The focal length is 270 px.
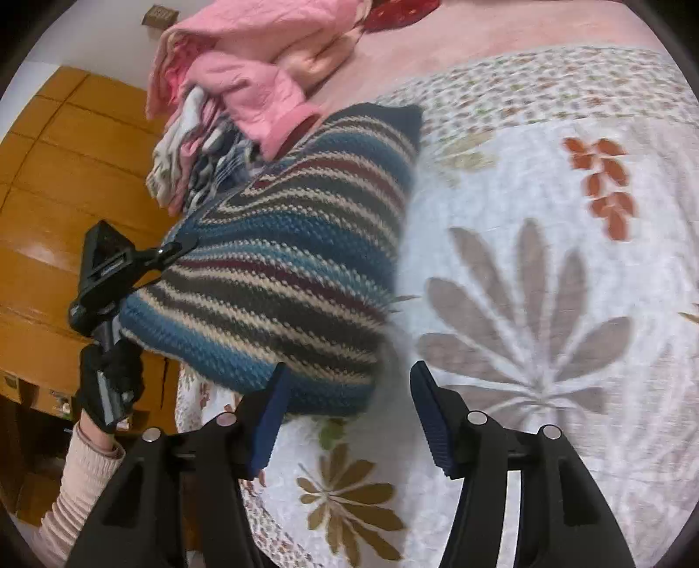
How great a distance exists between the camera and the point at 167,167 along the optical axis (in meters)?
0.531

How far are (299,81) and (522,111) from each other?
0.518m

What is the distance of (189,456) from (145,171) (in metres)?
2.092

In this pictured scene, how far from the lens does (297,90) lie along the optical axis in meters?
0.453

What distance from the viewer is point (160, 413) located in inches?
52.10

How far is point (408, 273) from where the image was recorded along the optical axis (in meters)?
0.222

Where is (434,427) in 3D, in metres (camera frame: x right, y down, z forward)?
(0.030, 0.047, 0.084)

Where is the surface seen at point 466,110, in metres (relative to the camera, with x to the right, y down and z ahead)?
(0.128, -0.206, 0.224)

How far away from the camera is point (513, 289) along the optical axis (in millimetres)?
161

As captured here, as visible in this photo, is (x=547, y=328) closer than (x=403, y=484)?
Yes

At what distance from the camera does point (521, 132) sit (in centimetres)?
17.0

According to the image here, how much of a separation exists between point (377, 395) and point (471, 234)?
152 mm

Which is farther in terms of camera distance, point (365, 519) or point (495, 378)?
point (365, 519)

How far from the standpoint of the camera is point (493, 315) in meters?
0.167

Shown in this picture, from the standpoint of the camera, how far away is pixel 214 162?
52.7 cm

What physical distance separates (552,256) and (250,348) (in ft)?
0.668

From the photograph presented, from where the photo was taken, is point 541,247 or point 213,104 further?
point 213,104
